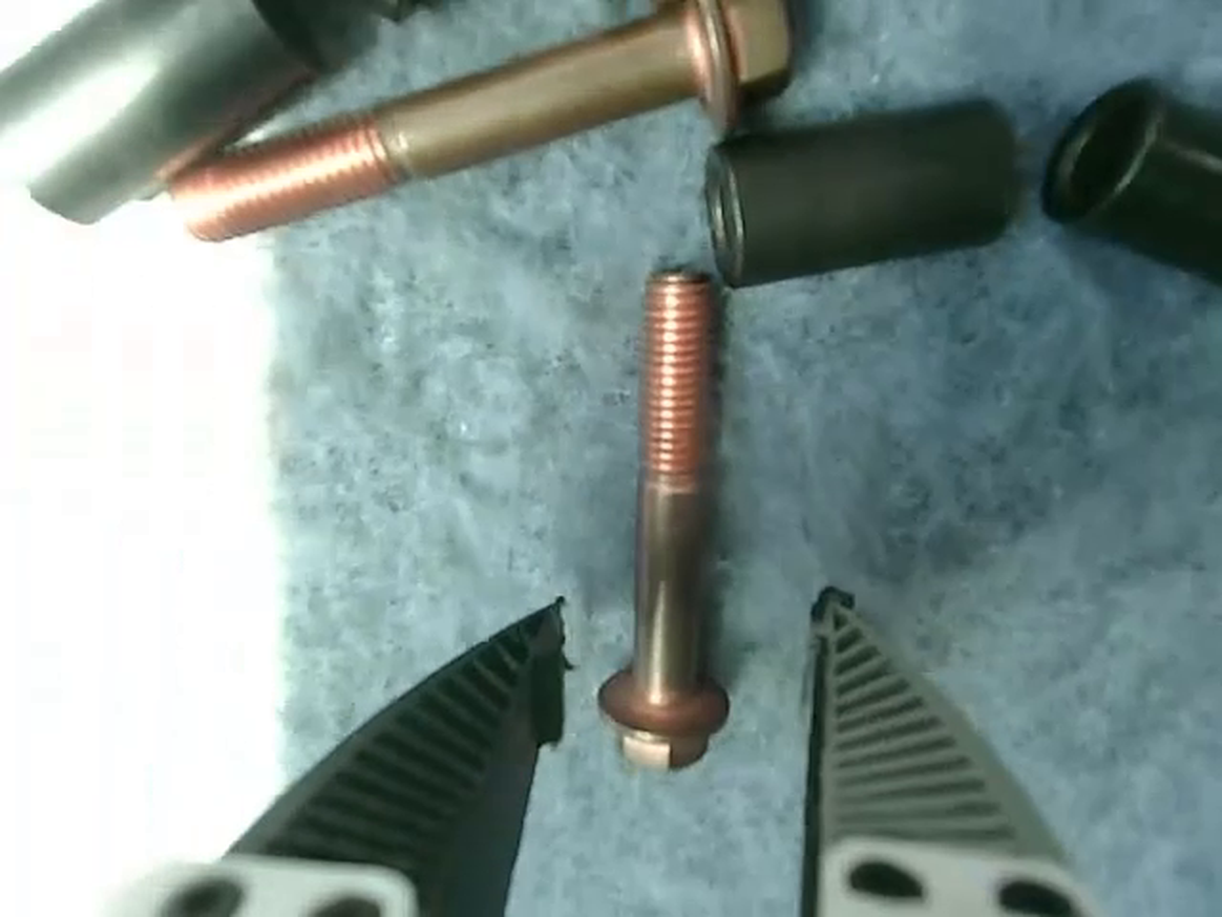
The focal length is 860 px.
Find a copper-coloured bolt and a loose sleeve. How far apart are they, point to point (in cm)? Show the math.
Copper-coloured bolt: at (673, 461), depth ≈ 12.4 cm
Loose sleeve: at (869, 188), depth ≈ 10.0 cm
Gap in the image plane ≈ 3.8 cm
Depth gap = 12.4 - 10.0 = 2.4 cm
Distance = √(gap in the image plane² + depth gap²) = √(3.8² + 2.4²) = 4.5 cm
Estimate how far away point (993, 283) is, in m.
0.12
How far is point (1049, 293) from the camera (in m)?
0.12
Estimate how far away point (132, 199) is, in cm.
10.6
